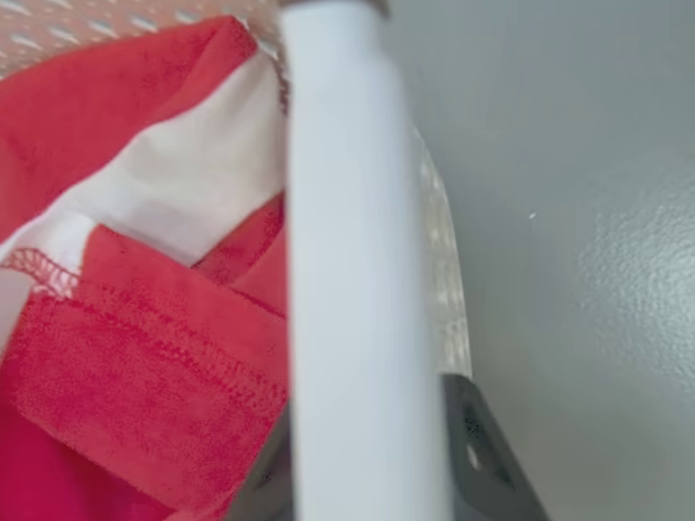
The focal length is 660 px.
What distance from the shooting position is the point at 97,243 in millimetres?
135

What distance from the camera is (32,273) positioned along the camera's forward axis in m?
0.13

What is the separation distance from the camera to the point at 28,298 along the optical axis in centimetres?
13.4

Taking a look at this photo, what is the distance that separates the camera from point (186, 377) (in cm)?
12.8

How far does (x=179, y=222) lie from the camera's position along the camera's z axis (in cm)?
14.5

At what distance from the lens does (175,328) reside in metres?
0.13

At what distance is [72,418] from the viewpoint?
131 mm

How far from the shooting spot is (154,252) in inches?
5.32

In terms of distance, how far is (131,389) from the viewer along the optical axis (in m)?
0.13
